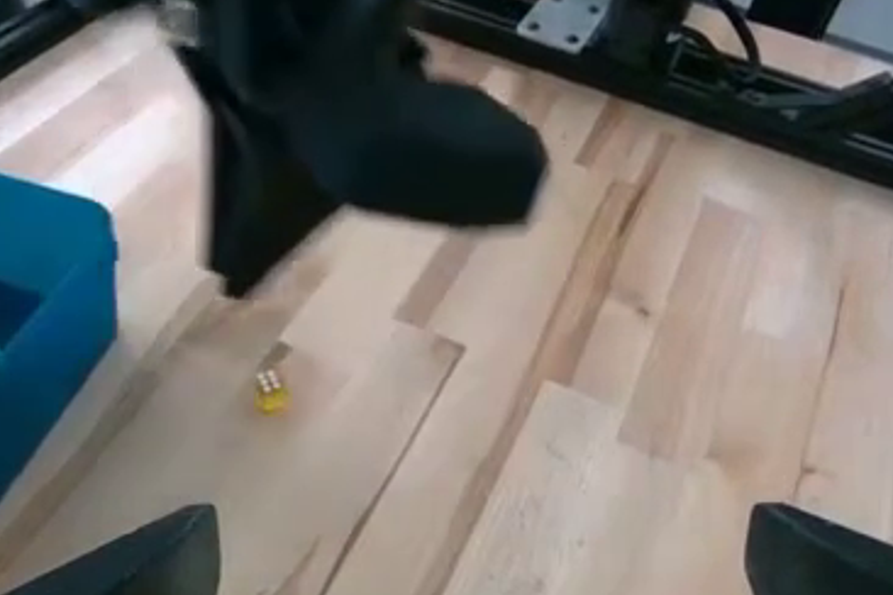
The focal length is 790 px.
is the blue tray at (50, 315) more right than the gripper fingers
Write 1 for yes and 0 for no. 0
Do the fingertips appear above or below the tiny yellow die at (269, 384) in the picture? Below
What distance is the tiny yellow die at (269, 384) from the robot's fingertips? Around 282mm
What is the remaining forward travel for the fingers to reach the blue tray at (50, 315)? Around 220mm
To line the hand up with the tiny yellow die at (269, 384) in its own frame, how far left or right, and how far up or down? Left: 81mm, then down: 69mm
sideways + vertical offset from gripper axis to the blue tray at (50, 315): Left: 163mm, then down: 25mm
